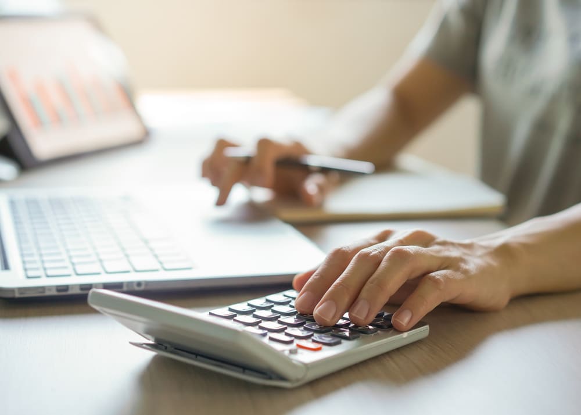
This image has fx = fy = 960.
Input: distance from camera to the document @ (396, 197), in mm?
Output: 785 millimetres
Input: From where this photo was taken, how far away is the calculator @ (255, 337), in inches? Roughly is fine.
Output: 19 inches
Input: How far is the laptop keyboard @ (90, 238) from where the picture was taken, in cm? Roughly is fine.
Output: 63 centimetres
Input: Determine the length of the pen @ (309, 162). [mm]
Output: 126 millimetres
